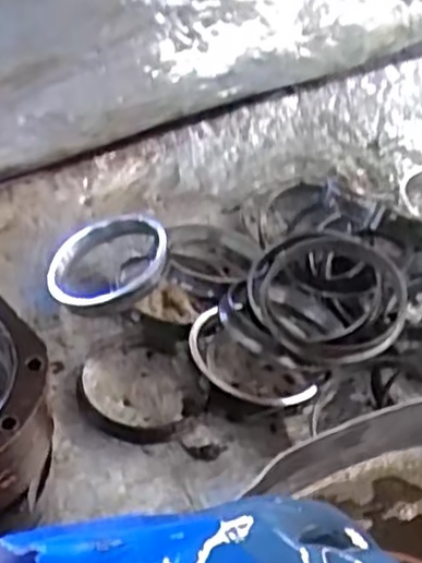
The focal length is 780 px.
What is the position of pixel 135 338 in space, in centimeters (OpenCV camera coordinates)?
(-10.1, 7.7, 104.8)

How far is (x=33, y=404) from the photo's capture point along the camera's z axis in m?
0.64

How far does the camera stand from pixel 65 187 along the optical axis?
1212 mm

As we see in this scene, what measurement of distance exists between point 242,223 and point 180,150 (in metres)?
0.17

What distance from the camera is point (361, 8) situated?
1.79 metres

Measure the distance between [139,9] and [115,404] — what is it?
40.58 inches

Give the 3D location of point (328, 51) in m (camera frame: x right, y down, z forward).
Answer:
(0.215, -0.422, 1.571)

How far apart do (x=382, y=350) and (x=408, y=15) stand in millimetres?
1064

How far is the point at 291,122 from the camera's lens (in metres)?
1.37

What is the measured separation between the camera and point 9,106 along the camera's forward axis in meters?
1.45

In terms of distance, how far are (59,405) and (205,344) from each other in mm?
208

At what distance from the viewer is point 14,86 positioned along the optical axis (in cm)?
147.4

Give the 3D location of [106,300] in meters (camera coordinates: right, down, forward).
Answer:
(-0.135, 0.025, 1.007)

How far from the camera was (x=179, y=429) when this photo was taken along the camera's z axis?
37.28 inches

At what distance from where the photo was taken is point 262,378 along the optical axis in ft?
3.41

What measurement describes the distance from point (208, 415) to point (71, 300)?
23.3cm

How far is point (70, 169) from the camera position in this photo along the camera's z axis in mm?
1234

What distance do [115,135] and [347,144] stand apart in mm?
390
